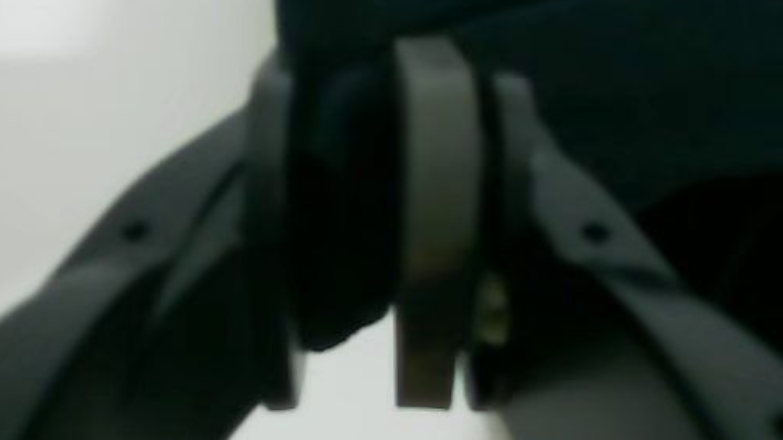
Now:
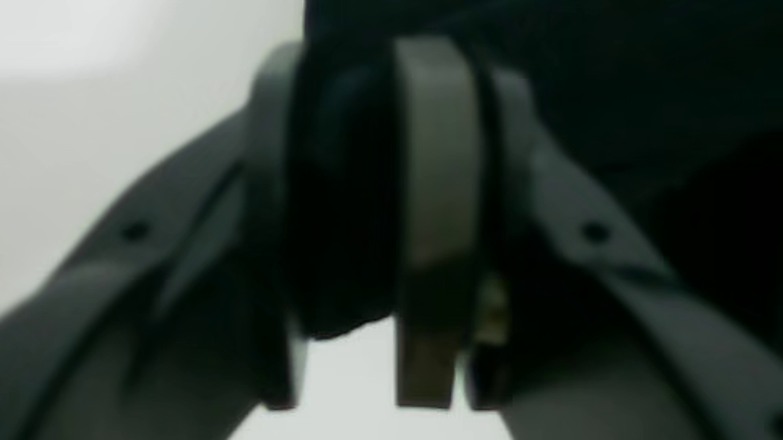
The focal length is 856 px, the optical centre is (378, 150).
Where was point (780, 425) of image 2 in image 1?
on the gripper
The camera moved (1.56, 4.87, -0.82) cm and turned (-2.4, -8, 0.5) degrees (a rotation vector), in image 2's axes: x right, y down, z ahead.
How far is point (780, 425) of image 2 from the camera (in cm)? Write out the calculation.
In image 1: it moves with the camera, so can't triangulate
Depth by eye ≈ 6.4 cm
